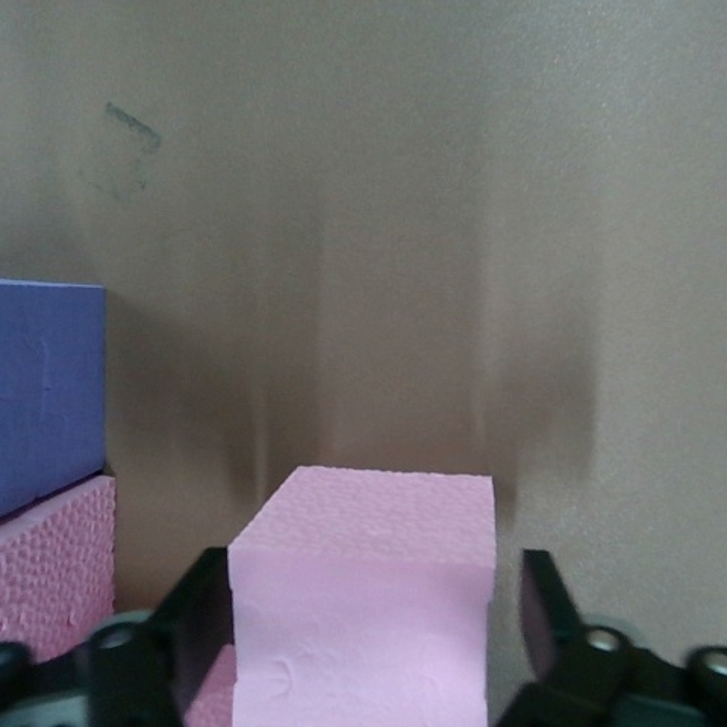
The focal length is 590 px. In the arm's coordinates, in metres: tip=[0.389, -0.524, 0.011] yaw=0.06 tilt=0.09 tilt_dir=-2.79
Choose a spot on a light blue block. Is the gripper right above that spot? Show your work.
Light blue block: at (12, 347)
Going straight down, the gripper lands at: (376, 591)
Error right in the image ≈ -0.090 m
Error up in the image ≈ 0.071 m
Image right, in the arm's axes = (cos(yaw), sin(yaw)) = (cos(0.06), sin(0.06)) = (0.998, 0.060)
Image up, in the arm's axes = (-sin(yaw), cos(yaw)) = (-0.060, 0.998)
Move = error right * image right + error up * image up = -0.090 * (0.998, 0.060) + 0.071 * (-0.060, 0.998) = (-0.094, 0.065) m
New position = tip + move = (0.389, -0.524) + (-0.094, 0.065) = (0.295, -0.459) m
Length of the move = sqrt((-0.094)^2 + 0.065^2) = 0.114 m
Lined up (within 0.02 m)? 0.114 >= 0.02, so no
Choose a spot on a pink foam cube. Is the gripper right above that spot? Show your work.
Pink foam cube: at (364, 568)
Going straight down, the gripper lands at: (376, 591)
Error right in the image ≈ 0.003 m
Error up in the image ≈ 0.025 m
Image right, in the arm's axes = (cos(yaw), sin(yaw)) = (cos(0.06), sin(0.06)) = (0.998, 0.060)
Image up, in the arm's axes = (-sin(yaw), cos(yaw)) = (-0.060, 0.998)
Move = error right * image right + error up * image up = 0.003 * (0.998, 0.060) + 0.025 * (-0.060, 0.998) = (0.001, 0.025) m
New position = tip + move = (0.389, -0.524) + (0.001, 0.025) = (0.390, -0.499) m
Length of the move = sqrt(0.001^2 + 0.025^2) = 0.025 m
Lined up (within 0.02 m)? 0.025 >= 0.02, so no
